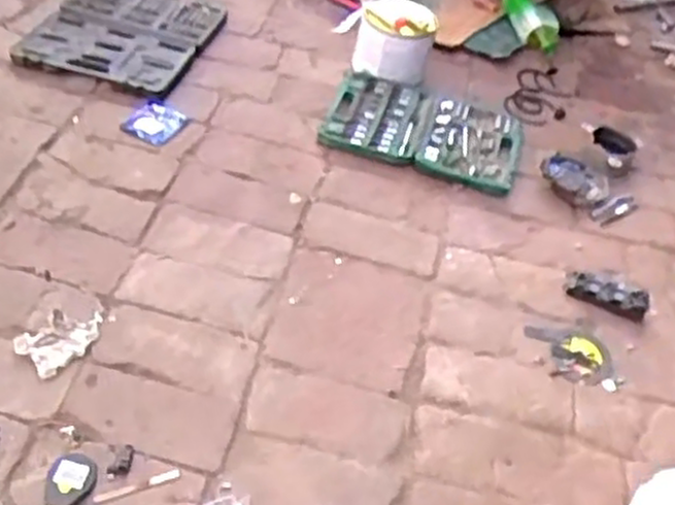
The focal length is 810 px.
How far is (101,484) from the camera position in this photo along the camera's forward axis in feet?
3.351

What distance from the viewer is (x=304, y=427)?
1125 millimetres

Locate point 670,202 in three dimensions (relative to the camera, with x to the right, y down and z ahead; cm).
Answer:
(64.6, -9.7, 159.7)

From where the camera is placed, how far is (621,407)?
1.249 meters

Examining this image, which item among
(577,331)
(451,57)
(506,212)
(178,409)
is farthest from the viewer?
(451,57)

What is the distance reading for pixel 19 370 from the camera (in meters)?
1.137

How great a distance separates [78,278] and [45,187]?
235 millimetres

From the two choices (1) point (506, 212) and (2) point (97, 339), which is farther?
(1) point (506, 212)

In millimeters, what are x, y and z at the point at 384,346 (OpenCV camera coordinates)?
(73, 145, 1252)

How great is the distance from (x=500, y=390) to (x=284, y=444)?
0.350 meters

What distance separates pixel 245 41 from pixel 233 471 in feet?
3.467

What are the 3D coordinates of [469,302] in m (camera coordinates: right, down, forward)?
(0.215, 0.081, 1.332)

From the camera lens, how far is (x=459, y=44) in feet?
6.184

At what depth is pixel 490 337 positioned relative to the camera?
4.255 feet

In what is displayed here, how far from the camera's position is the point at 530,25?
1913mm

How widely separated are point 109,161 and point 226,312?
0.418 m

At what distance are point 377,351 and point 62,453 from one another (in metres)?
0.477

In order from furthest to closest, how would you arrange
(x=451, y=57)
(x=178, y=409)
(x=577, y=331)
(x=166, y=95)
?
(x=451, y=57) > (x=166, y=95) > (x=577, y=331) > (x=178, y=409)

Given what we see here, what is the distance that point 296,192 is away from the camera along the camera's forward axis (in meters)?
1.460

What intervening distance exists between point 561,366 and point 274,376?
45.5 centimetres

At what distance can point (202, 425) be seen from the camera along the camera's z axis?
1.105 m
